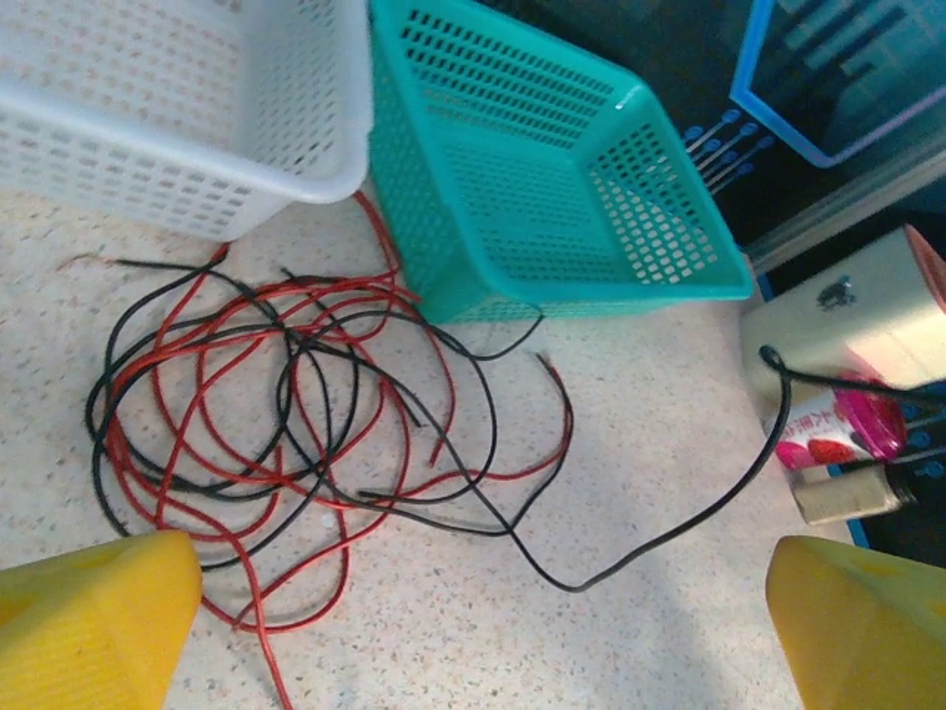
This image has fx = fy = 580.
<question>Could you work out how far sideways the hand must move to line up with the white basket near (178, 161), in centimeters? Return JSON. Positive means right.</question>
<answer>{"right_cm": -12.5}</answer>
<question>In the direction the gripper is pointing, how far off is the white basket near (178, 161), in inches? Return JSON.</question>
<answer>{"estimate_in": 6.9}</answer>
